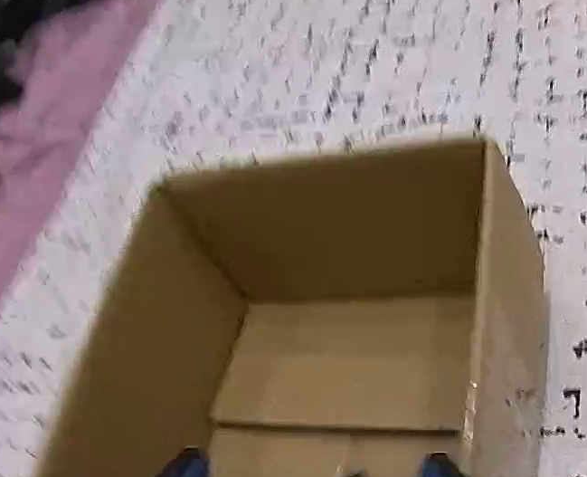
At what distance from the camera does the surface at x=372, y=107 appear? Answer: It's 0.443 m away.
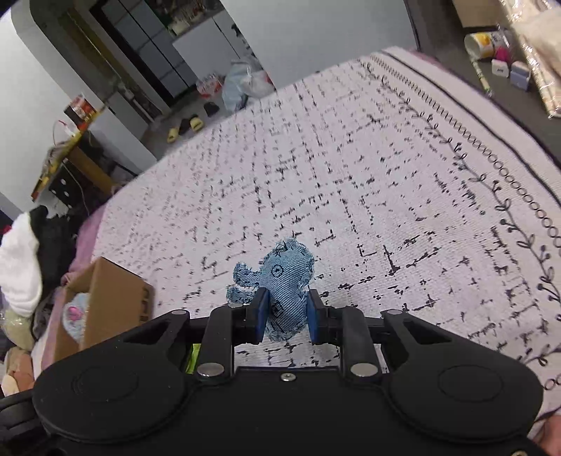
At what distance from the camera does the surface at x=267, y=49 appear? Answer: It's 1.180 m away.
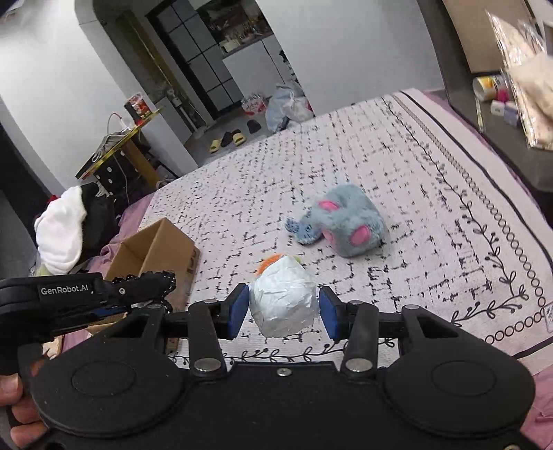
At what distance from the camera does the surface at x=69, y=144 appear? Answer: It's 1.331 m away.
